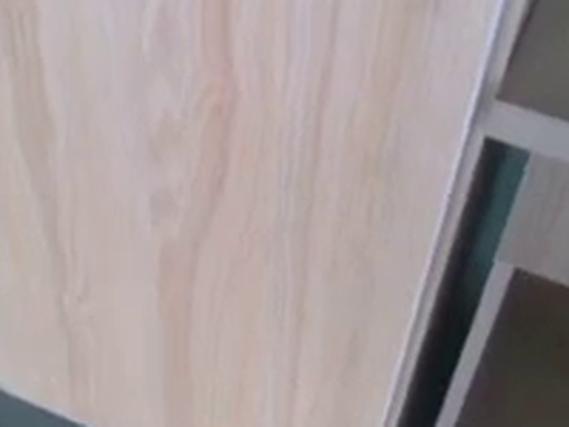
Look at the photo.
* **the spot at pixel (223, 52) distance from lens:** 566 millimeters
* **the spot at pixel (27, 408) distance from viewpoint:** 1088 millimeters
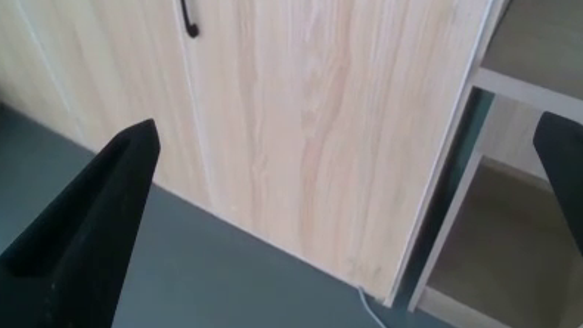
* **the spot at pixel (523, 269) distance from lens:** 975 millimeters
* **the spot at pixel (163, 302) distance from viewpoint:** 1051 millimeters
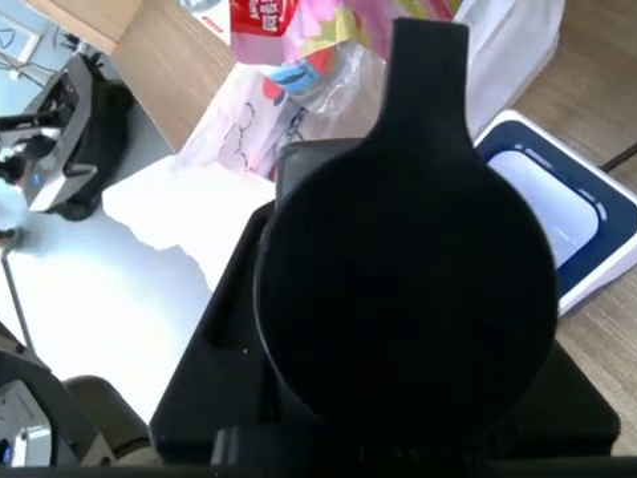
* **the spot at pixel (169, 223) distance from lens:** 293 millimeters
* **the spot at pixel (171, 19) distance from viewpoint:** 525 millimeters
